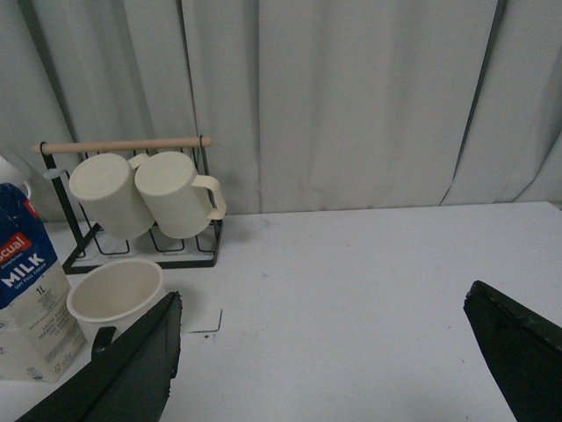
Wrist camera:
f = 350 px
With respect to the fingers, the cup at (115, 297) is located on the left.
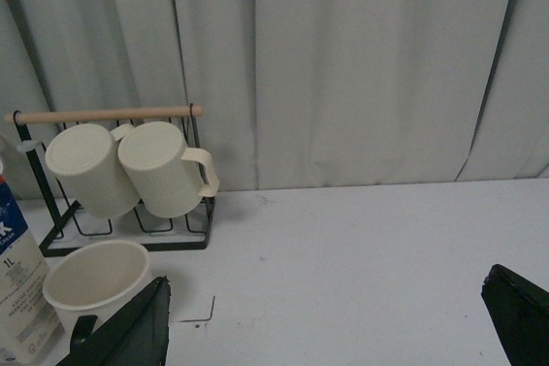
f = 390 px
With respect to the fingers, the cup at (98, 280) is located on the left.
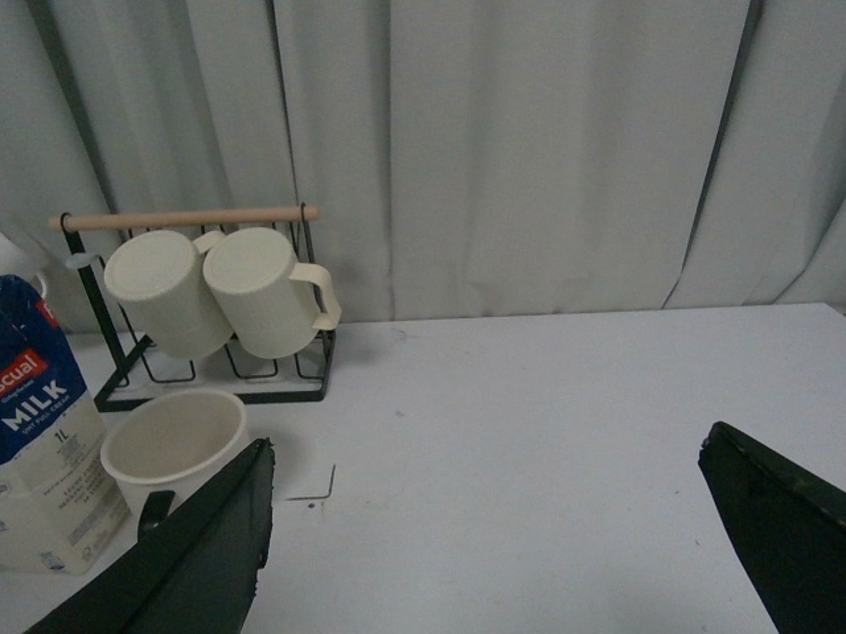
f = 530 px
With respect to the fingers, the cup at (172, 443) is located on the left.
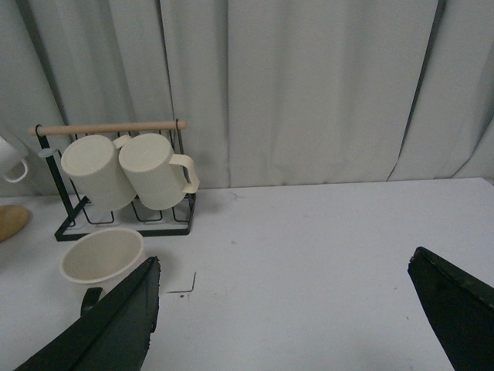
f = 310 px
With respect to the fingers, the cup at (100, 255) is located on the left.
